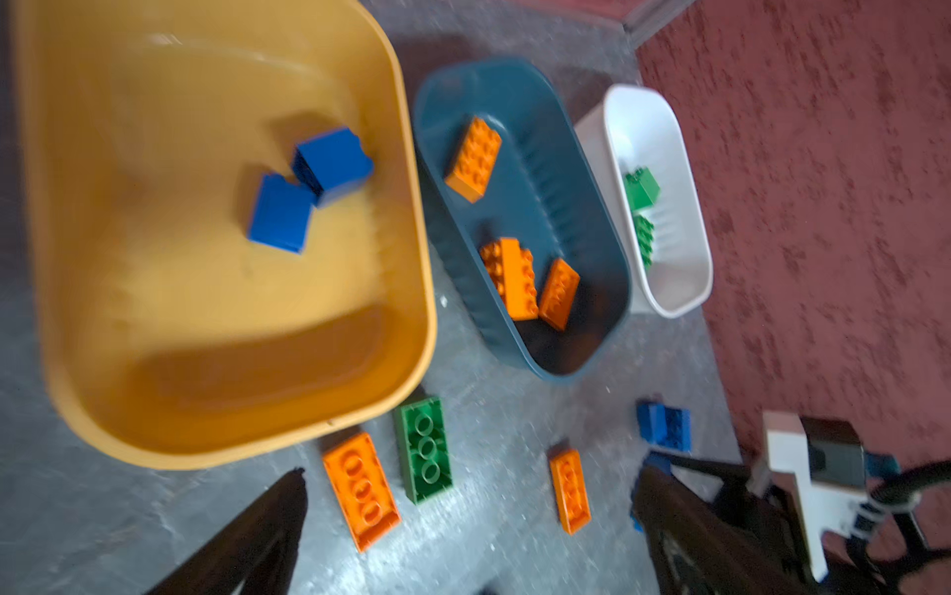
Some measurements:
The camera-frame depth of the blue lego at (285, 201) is 8.5 inches.
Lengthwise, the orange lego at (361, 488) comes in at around 2.7 inches.
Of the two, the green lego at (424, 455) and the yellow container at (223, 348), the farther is the green lego.
